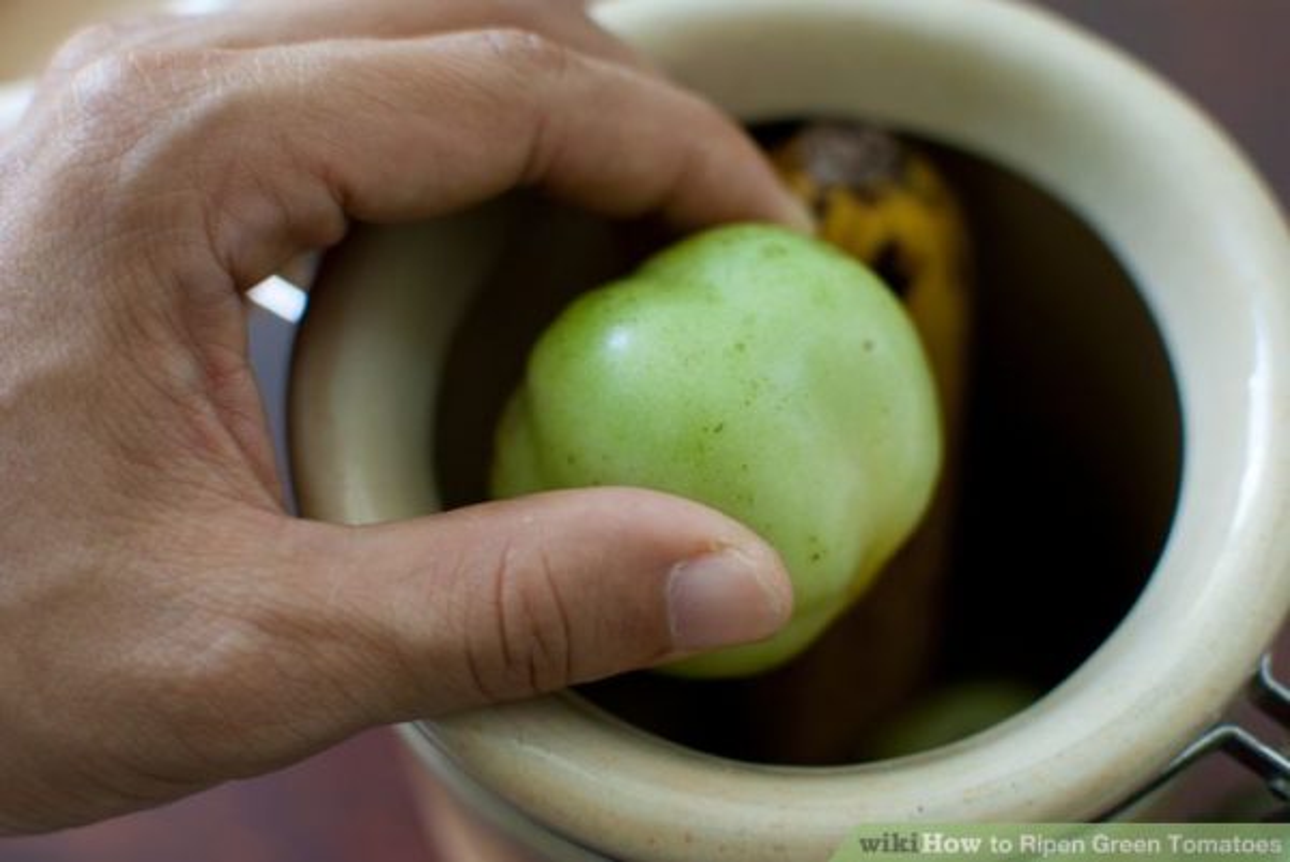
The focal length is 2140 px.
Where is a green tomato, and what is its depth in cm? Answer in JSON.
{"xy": [742, 409], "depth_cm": 29.0}
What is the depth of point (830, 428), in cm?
29.6
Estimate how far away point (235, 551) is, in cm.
27.5
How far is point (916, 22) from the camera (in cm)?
33.9
